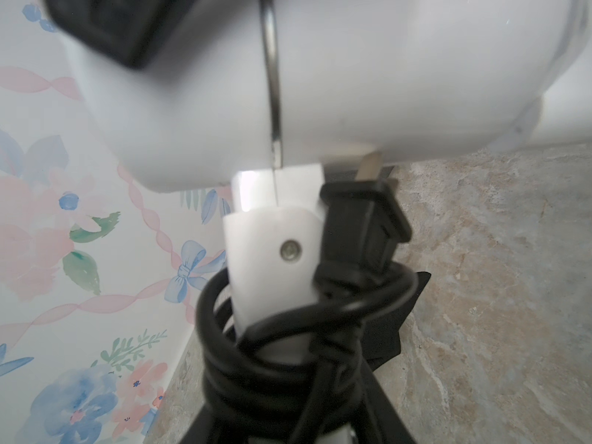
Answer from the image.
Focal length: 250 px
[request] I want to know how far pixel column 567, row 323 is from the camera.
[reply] 9.9 inches
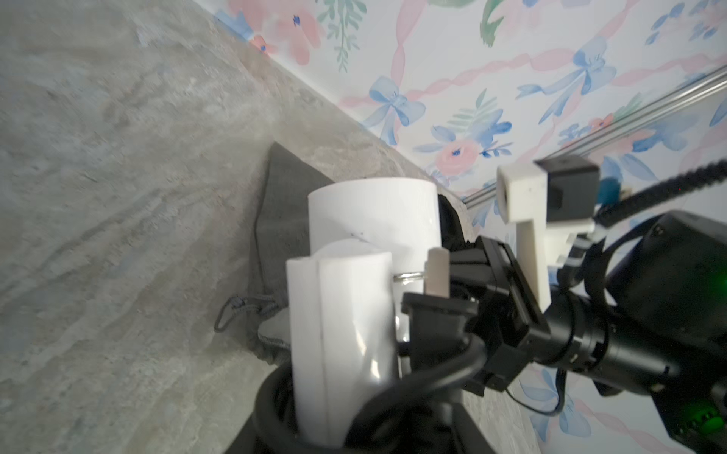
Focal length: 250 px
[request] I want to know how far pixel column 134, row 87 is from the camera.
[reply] 9.7 inches
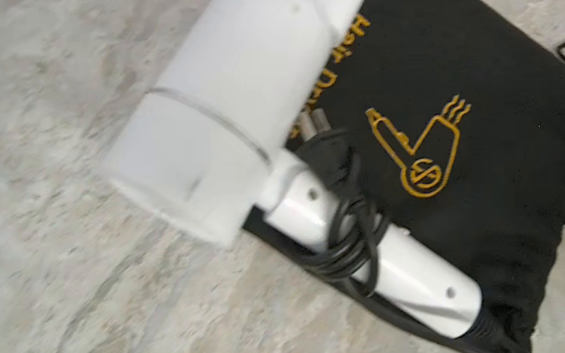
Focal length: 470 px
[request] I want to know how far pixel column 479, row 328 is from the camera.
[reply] 10.1 inches
